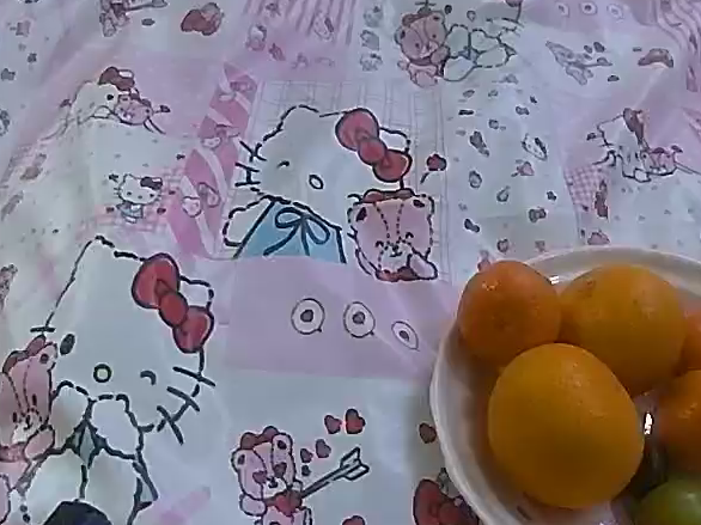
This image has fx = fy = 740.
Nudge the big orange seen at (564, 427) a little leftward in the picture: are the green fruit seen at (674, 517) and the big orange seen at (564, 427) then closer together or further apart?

Further apart

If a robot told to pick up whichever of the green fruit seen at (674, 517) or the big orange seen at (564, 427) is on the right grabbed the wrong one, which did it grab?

The big orange

